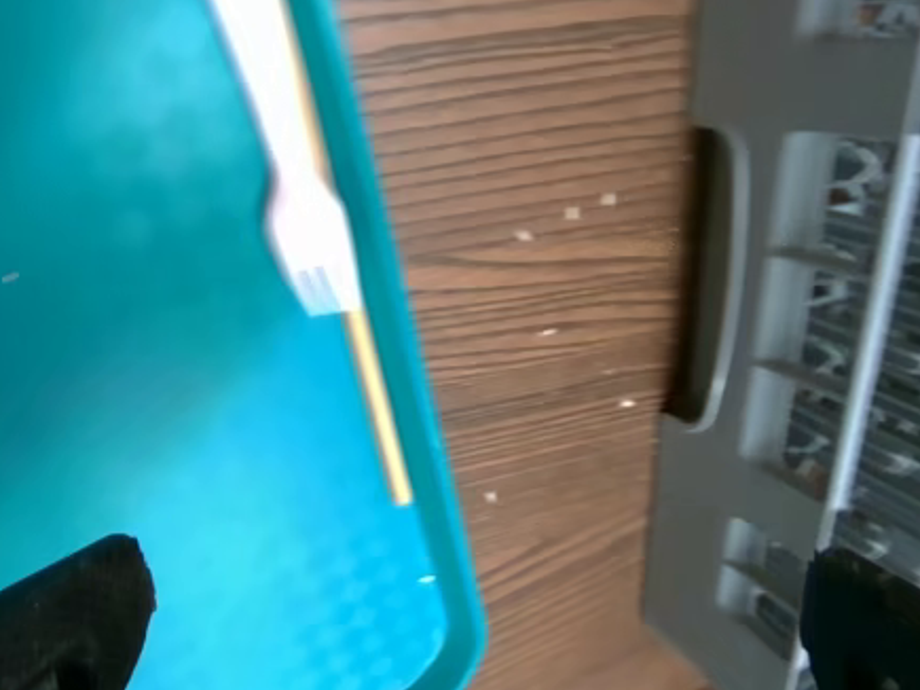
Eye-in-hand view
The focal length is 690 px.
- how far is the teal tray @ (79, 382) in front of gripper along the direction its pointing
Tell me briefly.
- The teal tray @ (79, 382): 126 millimetres.
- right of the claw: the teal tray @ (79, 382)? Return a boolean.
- false
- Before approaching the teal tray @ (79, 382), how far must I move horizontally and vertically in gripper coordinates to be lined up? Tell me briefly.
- Move 133 millimetres left and 44 millimetres down.
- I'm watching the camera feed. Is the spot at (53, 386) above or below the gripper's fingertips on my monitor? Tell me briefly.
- The spot at (53, 386) appears above the gripper's fingertips in the picture.
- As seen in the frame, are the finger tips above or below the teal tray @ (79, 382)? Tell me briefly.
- In the frame, the finger tips are below the teal tray @ (79, 382).
